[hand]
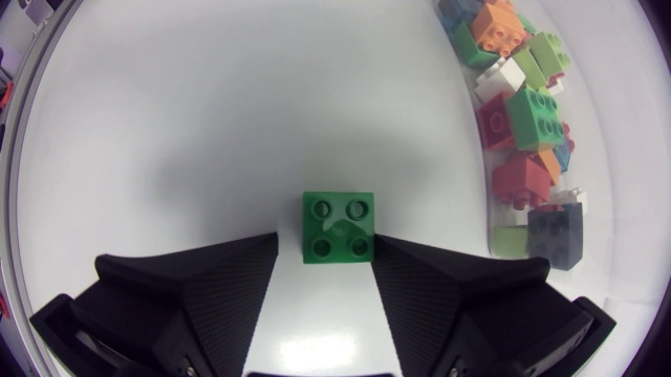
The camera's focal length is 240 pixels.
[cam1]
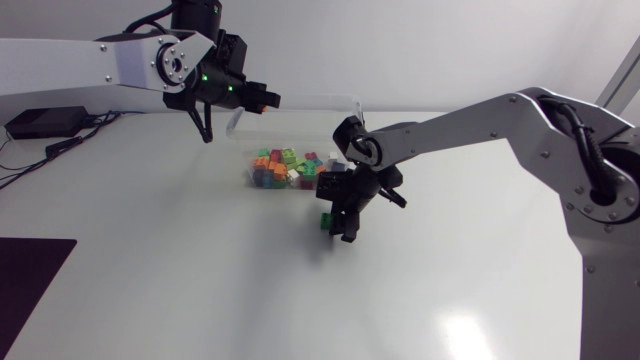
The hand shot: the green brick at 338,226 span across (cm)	3.2
